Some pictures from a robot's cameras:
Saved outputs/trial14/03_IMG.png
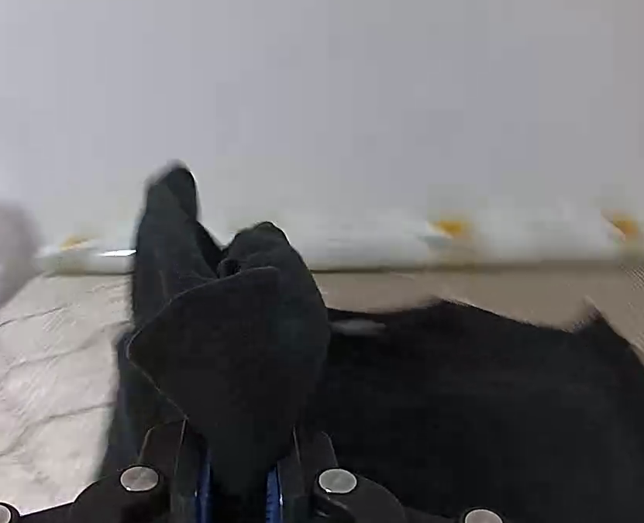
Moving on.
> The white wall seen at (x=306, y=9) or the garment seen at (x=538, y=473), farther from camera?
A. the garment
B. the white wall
B
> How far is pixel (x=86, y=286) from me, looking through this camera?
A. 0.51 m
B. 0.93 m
A
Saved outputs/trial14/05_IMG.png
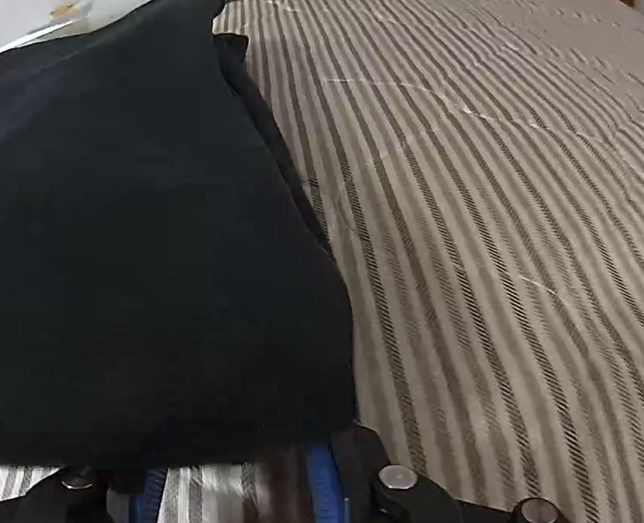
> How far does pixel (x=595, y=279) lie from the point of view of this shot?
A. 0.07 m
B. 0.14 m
B
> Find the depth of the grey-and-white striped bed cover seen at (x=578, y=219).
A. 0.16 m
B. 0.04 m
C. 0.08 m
A
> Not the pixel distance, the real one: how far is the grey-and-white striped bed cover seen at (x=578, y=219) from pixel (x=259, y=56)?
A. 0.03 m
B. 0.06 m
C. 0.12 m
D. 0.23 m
D
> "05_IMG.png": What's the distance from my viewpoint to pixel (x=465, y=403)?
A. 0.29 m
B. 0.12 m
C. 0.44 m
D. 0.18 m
B
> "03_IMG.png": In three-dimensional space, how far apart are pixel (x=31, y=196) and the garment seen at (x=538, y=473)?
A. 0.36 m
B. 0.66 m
B
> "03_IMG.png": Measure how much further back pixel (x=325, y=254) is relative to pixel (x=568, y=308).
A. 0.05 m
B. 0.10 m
B
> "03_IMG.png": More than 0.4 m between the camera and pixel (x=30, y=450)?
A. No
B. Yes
A
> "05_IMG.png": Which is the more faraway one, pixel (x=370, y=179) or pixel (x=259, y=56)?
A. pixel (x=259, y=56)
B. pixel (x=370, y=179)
A
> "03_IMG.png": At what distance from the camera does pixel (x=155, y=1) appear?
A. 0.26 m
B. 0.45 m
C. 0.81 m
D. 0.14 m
B
